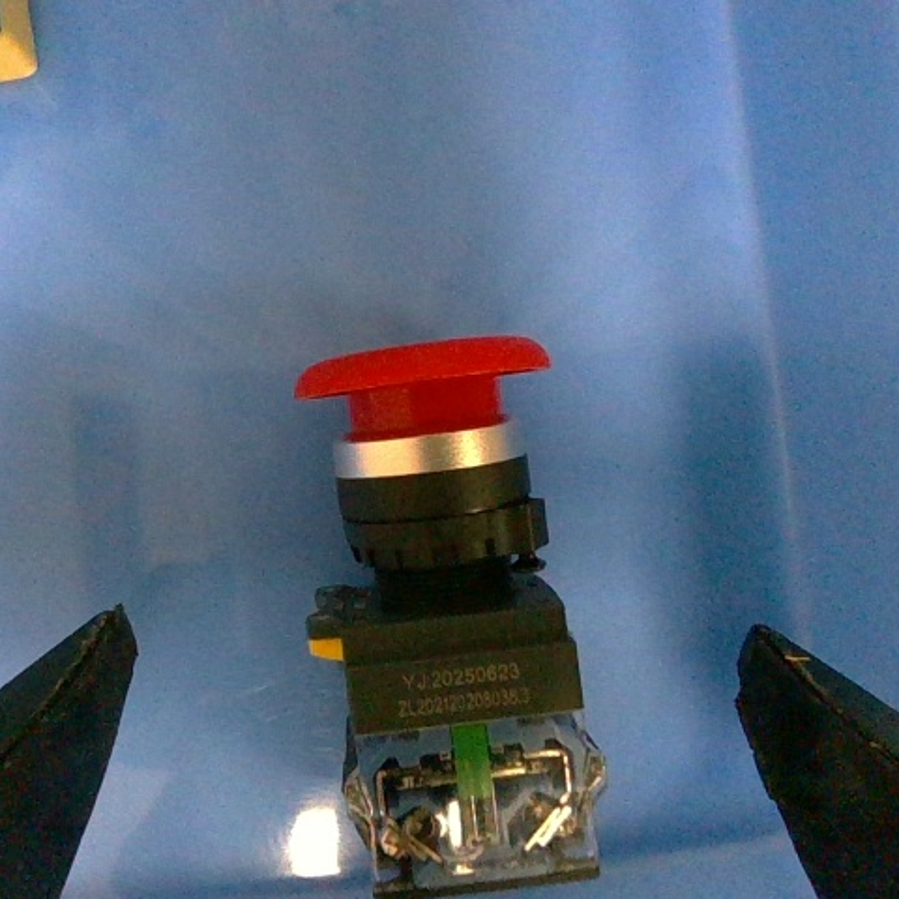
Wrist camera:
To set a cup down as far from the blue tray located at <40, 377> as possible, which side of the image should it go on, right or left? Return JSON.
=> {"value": "right"}
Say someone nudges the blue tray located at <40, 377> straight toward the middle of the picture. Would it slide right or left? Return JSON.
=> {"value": "right"}
